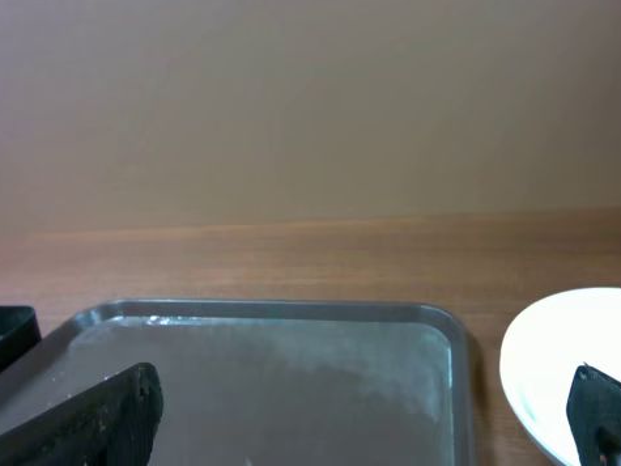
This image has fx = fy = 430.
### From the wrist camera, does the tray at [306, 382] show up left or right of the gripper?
Left.

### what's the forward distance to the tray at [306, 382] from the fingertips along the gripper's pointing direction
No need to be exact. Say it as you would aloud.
Nineteen centimetres.

